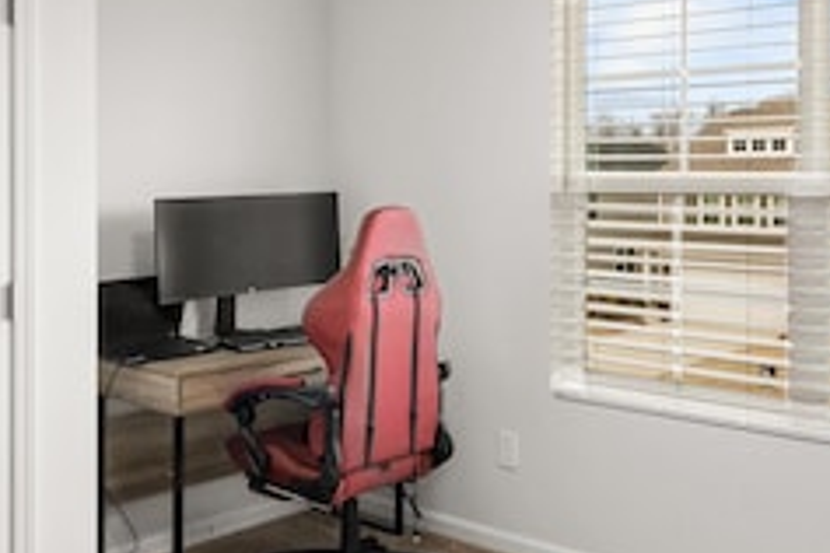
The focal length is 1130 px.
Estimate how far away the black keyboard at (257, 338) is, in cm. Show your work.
Edge pixels: (218, 343), (303, 335)
Real size ≈ 30.1 cm
Size in pixels = sqrt((303 - 218)^2 + (343 - 335)^2) = 85 px
Depth = focal length * real size / size in pixels = 1130 * 30.1 / 85 = 400.2 cm
